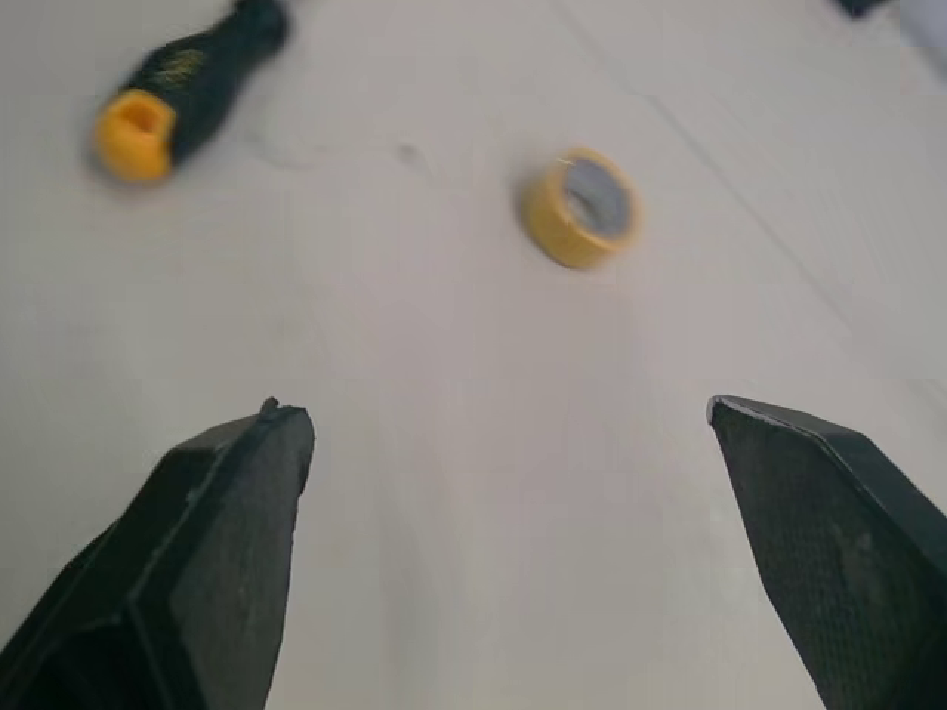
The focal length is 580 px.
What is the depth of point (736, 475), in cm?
9.2
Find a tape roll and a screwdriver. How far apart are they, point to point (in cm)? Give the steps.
Tape roll: pixel (580, 207), depth ≈ 21.5 cm
Screwdriver: pixel (172, 104), depth ≈ 15.3 cm
Gap in the image plane ≈ 12.0 cm
Depth gap = 21.5 - 15.3 = 6.2 cm
Total distance = √(gap in the image plane² + depth gap²) = √(12.0² + 6.2²) = 13.5 cm
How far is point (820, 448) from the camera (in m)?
0.069
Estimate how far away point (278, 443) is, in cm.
8.4
